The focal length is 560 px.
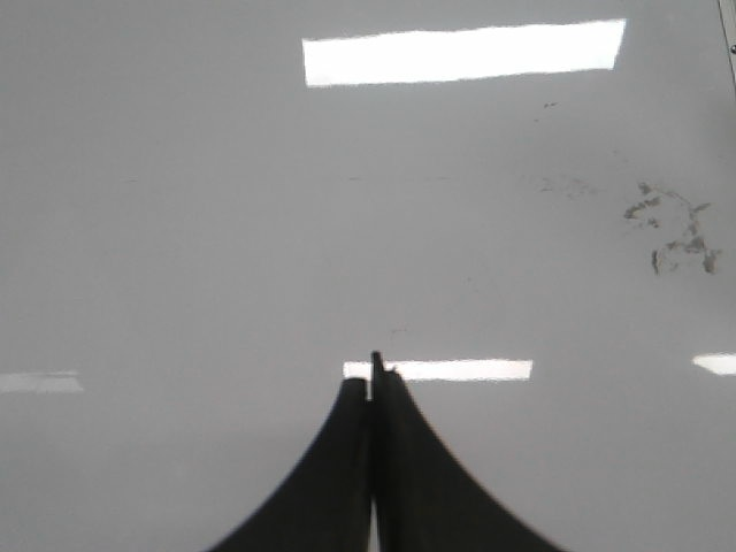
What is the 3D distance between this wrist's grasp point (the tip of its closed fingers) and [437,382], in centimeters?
22.3

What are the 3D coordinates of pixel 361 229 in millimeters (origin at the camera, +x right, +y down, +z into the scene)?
(-2, -21, 358)

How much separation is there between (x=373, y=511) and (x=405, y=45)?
35.0 cm

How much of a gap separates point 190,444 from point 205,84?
23.3cm

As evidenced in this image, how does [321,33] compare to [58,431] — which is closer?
[58,431]

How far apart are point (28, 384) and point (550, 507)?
30.9 cm

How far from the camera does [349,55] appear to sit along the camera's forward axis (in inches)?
15.32

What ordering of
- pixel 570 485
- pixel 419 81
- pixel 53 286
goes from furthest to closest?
pixel 419 81 > pixel 53 286 > pixel 570 485

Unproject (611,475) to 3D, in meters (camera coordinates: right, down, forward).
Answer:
(0.137, 0.118, 0.318)

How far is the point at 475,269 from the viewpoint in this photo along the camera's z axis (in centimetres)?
35.0

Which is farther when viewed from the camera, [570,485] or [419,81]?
[419,81]

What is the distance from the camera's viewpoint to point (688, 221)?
35.5cm

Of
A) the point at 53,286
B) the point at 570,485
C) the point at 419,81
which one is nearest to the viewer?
the point at 570,485

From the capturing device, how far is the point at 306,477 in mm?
77

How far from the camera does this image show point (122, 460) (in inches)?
12.84

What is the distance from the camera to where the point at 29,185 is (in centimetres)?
37.1

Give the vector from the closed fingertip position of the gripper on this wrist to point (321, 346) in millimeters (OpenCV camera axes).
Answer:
(-29, 18, 223)

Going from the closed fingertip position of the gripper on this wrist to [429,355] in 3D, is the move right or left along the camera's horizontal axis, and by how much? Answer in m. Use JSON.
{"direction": "right", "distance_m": 0.036}

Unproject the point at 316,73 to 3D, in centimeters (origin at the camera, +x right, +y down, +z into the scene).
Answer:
(-3.2, -12.9, 38.7)

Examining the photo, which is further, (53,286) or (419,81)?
(419,81)

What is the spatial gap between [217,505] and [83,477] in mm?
79

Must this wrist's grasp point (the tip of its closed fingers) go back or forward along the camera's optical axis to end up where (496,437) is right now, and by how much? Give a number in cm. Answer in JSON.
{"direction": "forward", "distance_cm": 20.8}

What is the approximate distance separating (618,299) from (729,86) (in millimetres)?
169

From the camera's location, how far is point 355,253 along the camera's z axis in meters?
0.354

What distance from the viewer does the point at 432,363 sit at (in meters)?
0.335

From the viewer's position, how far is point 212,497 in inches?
12.60

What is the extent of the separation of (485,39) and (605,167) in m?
0.119
